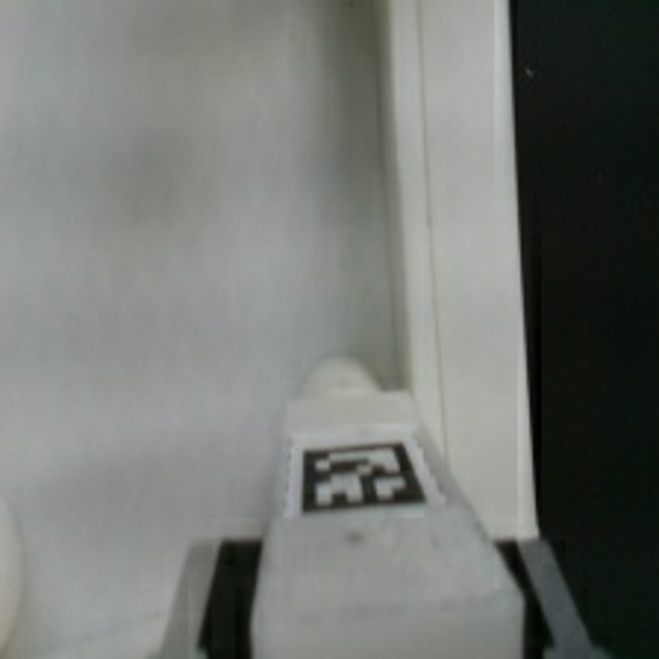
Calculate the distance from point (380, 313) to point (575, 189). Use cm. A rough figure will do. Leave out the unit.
6
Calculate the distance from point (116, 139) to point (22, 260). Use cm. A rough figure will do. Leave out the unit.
4
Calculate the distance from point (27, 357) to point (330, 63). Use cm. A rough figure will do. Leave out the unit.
11
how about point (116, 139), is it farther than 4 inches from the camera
Yep
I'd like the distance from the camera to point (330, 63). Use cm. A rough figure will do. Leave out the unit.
13
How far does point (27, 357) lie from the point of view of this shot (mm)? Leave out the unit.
144
